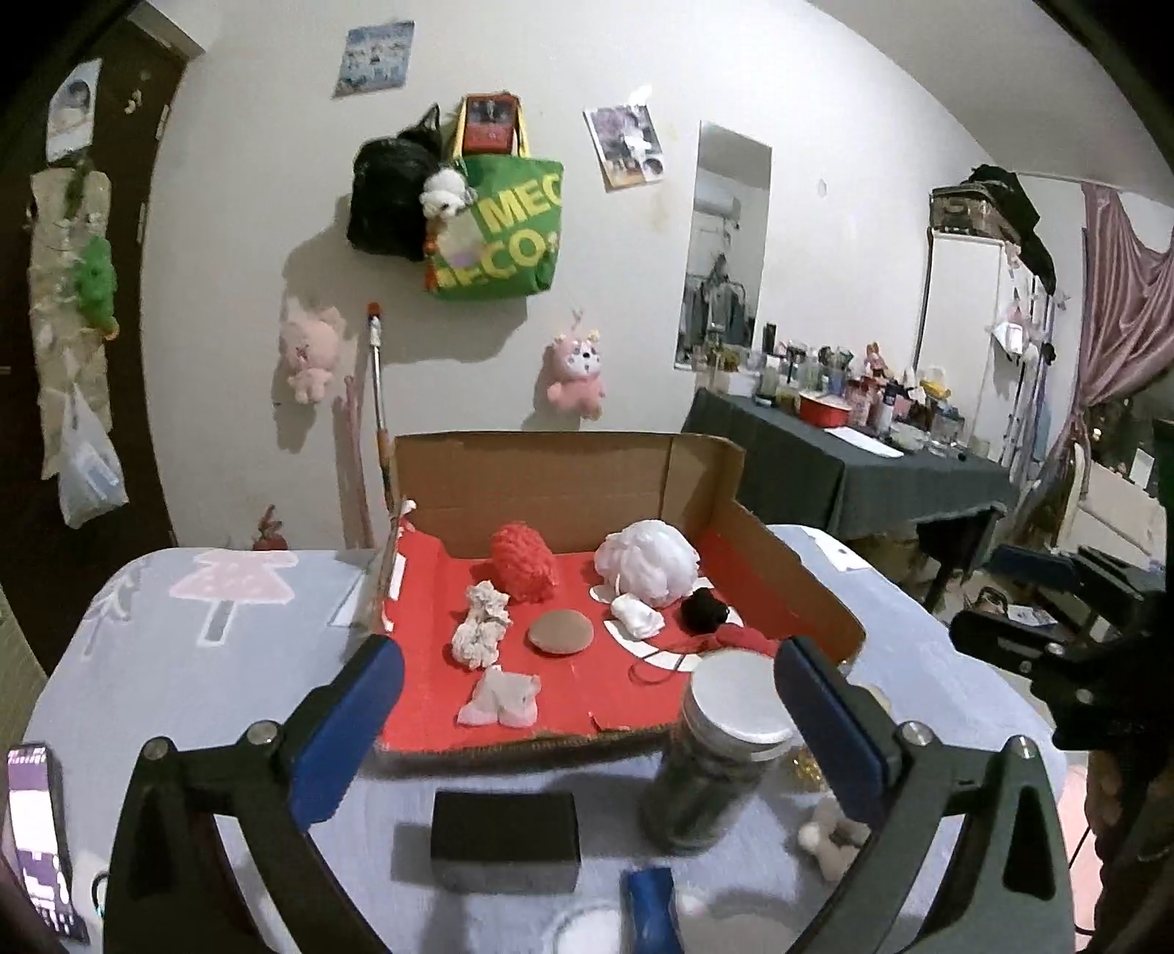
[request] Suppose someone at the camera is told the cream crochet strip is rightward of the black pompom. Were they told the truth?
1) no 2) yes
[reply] 1)
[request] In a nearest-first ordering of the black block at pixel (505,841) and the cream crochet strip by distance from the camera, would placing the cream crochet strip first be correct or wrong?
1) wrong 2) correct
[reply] 1)
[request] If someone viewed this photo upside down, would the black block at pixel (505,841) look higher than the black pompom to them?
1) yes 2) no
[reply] 1)
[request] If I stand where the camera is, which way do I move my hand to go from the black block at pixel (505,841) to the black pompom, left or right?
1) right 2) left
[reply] 1)
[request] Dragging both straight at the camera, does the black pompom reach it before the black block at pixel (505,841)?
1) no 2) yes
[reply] 1)
